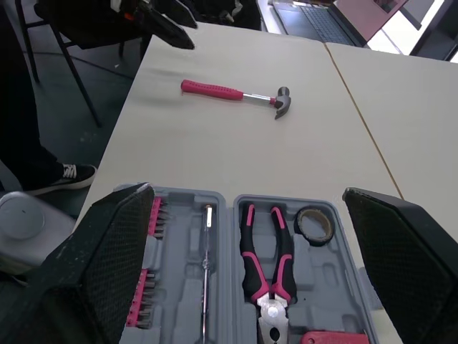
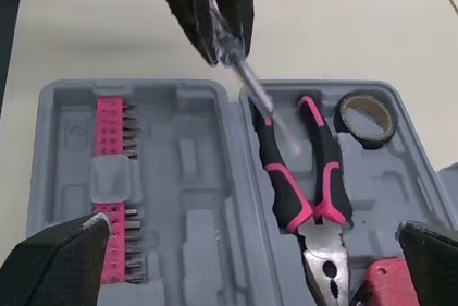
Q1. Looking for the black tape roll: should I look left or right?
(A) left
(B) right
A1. (B)

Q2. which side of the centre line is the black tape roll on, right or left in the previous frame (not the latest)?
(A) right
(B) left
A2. (A)

